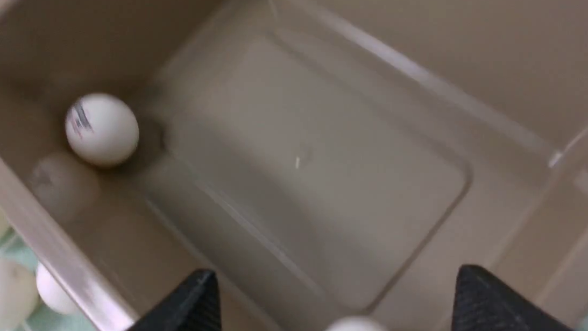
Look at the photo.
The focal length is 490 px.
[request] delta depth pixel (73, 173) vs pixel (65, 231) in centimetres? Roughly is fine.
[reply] 6
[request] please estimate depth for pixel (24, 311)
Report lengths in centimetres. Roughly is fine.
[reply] 26
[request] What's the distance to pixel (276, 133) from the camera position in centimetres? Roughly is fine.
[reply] 28
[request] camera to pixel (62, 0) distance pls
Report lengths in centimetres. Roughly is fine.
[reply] 26
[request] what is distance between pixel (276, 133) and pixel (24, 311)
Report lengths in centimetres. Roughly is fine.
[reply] 16
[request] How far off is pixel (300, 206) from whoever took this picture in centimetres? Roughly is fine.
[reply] 26
